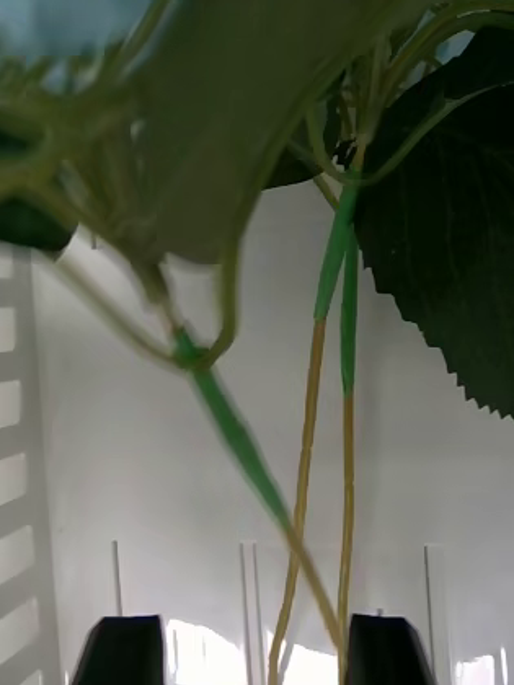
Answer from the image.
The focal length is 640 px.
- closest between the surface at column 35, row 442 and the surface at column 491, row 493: the surface at column 491, row 493
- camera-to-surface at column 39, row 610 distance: 23 centimetres
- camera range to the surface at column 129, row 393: 23 centimetres
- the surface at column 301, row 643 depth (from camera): 22 centimetres
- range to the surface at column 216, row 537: 22 centimetres
